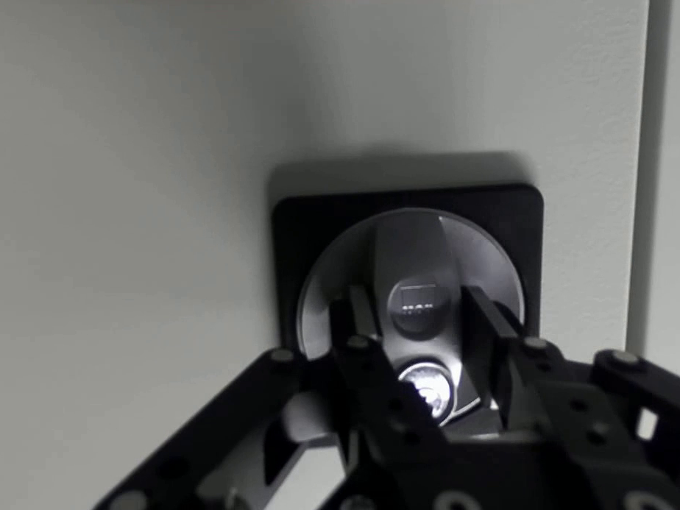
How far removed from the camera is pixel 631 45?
160 mm

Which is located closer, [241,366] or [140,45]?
[140,45]

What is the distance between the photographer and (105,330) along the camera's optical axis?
0.16 metres

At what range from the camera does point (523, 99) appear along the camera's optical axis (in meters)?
0.16

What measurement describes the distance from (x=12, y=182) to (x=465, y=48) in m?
0.14

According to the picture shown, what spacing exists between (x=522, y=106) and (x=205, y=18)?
10.0 cm

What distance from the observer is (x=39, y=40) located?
0.462 feet

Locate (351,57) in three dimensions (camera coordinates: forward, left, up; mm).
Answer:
(151, -3, 59)

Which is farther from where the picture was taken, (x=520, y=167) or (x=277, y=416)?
(x=520, y=167)

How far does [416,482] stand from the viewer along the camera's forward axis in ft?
0.25

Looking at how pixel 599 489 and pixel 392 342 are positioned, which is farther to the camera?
pixel 392 342

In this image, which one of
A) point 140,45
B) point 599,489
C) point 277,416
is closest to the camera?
point 599,489

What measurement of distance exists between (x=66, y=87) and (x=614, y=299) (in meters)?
0.19

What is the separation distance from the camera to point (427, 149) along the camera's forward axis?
0.523ft

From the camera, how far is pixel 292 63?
0.492 ft

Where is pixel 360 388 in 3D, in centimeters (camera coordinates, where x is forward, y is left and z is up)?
(10.4, -0.4, -2.7)

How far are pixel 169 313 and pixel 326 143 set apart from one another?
0.07m

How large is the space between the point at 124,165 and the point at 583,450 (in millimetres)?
137

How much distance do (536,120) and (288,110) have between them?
0.08 m

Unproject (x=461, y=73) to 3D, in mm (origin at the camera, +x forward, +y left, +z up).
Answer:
(156, -37, 55)

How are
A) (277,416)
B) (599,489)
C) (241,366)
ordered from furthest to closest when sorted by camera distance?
(241,366) → (277,416) → (599,489)

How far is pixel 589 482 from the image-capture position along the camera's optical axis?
75 mm

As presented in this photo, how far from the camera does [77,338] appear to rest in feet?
0.52
